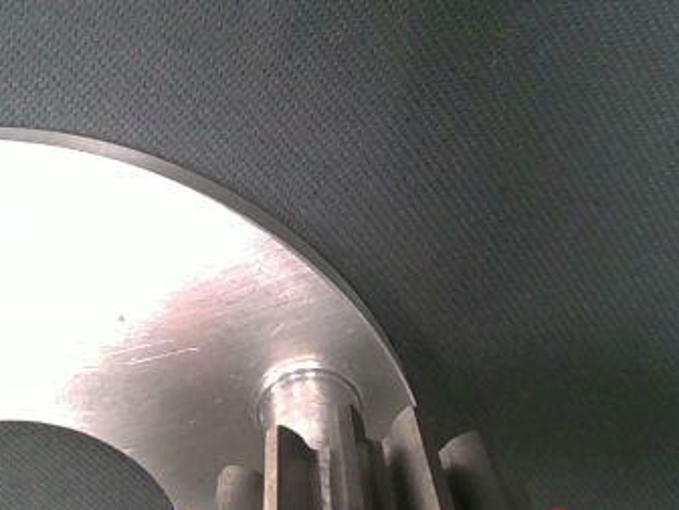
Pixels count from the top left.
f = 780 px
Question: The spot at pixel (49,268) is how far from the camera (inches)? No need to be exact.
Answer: 4 in

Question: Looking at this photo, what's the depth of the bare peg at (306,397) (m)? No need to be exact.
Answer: 0.12 m

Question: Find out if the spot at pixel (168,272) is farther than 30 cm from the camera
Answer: No

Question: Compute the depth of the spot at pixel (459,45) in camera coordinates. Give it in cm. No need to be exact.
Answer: 11 cm

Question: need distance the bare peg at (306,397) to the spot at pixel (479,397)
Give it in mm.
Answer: 35 mm

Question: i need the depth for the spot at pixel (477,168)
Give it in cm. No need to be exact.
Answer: 12 cm

